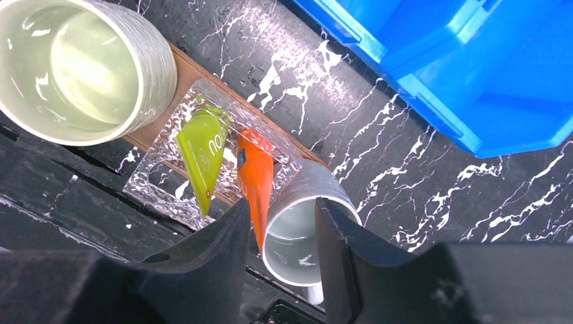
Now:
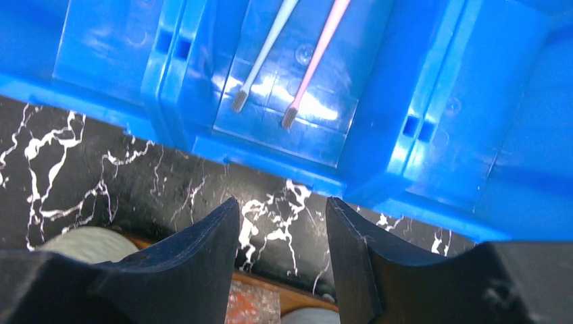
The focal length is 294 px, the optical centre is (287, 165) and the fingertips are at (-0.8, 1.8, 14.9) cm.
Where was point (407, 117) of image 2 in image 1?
out of view
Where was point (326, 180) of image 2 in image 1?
[372, 38]
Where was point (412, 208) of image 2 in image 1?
[427, 92]
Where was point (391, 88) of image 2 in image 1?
out of view
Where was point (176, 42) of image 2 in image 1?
out of view
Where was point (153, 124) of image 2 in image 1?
out of view
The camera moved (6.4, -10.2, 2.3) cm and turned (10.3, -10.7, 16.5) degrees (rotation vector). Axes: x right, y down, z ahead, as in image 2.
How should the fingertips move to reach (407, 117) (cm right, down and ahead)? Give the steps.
Match in image 1: out of view, so can't triangulate
Depth by eye ~ 17.8 cm
Right of the camera = (x - centre x) * depth / focal length = (407 - 287) * 17.8 / 294 = 7.3 cm
Down from the camera = (y - centre y) * depth / focal length = (117 - 165) * 17.8 / 294 = -2.9 cm
Offset = (right, down, depth) - fingertips = (7.3, -2.9, 17.8) - (-0.8, 1.8, 14.9) = (8.1, -4.7, 2.9) cm
Between the fingers? no
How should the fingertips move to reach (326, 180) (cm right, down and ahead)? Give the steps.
Match in image 1: (372, 38)
Lens distortion: small
Without the rotation = (372, 38) rotated by (-10.3, 10.7, -16.5) degrees = (394, 65)
Parallax in y = 65 - 180 = -115 px
Pixels from centre = 65 - 165 = -100 px
Depth = (focal length * move down - pixels from centre * move ahead) / parallax = (294 * (-10.2) - (-100) * 2.3) / (-115) = (-2998.8 - (-230)) / (-115) = -2768.8 / (-115) = 24.1 cm
Right of the camera = (x - centre x) * depth / focal length = (326 - 287) * 24.1 / 294 = 3.2 cm
Down from the camera = (y - centre y) * depth / focal length = (180 - 165) * 24.1 / 294 = 1.2 cm
Offset = (right, down, depth) - fingertips = (3.2, 1.2, 24.1) - (-0.8, 1.8, 14.9) = (4.0, -0.6, 9.2) cm
Between the fingers? no
